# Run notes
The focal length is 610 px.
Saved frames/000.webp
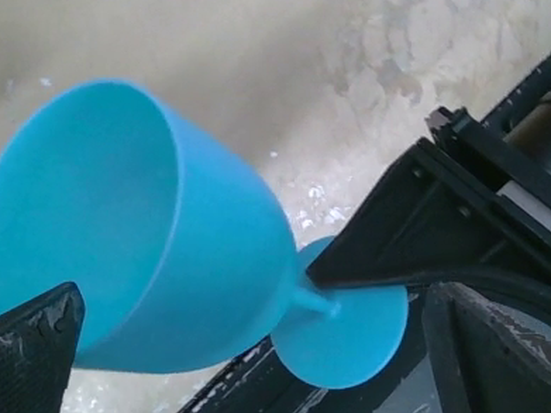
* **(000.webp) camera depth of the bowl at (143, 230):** 20.4 centimeters
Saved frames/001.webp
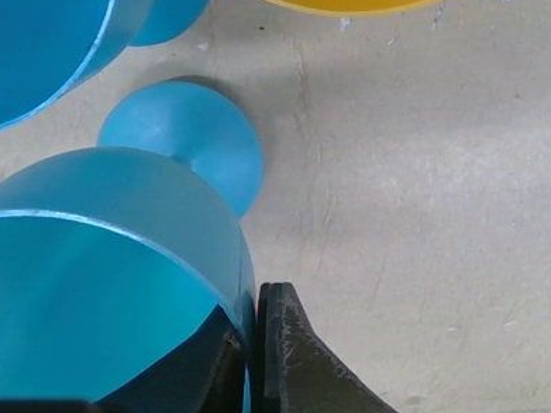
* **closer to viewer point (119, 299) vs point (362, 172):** Point (119, 299)
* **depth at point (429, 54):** 27.0 centimeters
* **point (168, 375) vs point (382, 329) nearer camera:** Point (168, 375)
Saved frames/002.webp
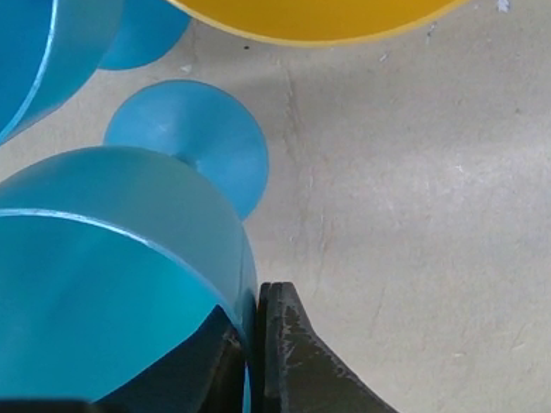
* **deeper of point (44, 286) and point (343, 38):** Point (44, 286)
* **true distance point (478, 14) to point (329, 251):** 12.4 centimeters
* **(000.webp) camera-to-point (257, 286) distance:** 20.0 centimeters
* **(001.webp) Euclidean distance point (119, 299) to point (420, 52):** 17.2 centimeters
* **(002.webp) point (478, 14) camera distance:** 24.8 centimeters
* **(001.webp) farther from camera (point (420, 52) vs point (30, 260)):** Point (420, 52)
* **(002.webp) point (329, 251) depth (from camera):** 28.9 centimeters
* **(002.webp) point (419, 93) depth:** 26.1 centimeters
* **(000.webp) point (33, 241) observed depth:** 18.5 centimeters
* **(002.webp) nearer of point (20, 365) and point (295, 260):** Point (20, 365)
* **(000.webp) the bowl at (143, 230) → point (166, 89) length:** 24.1 centimeters
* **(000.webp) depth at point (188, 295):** 16.5 centimeters
